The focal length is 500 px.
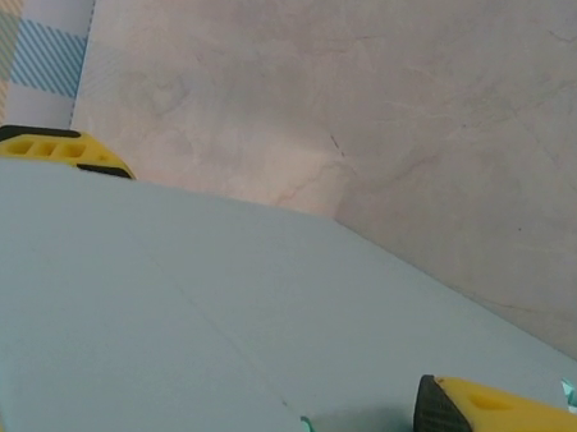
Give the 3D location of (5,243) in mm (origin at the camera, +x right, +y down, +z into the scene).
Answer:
(-60, 6, 106)

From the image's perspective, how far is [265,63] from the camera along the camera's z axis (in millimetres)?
344

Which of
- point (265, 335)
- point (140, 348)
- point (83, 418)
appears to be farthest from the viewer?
point (265, 335)

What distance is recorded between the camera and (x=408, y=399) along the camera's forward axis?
0.103 meters

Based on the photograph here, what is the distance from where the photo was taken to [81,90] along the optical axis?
0.656 m

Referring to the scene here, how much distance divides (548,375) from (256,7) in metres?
0.304

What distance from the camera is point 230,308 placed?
4.45 inches

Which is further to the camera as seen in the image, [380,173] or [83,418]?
[380,173]

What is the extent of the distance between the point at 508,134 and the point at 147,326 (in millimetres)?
170

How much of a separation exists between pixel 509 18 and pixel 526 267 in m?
0.104

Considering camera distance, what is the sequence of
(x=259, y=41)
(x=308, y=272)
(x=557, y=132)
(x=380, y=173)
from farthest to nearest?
(x=259, y=41)
(x=380, y=173)
(x=557, y=132)
(x=308, y=272)

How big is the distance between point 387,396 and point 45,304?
0.221 ft

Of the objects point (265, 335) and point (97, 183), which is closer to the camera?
point (265, 335)

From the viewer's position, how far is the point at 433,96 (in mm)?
236

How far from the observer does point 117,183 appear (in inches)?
7.14

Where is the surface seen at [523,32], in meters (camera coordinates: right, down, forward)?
(0.096, -0.075, 0.206)

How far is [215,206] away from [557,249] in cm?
13.0

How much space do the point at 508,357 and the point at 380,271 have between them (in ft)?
0.191

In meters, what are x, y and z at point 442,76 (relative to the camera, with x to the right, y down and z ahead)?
(0.071, -0.065, 0.233)

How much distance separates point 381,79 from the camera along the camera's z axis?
26.1 centimetres

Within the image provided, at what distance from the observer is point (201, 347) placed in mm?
92

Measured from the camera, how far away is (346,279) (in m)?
0.170

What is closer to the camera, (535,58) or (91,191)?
(91,191)
